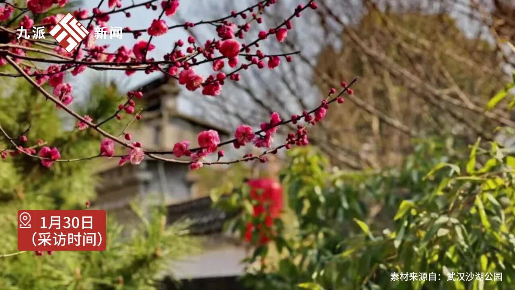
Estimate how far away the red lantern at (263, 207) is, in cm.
280.9
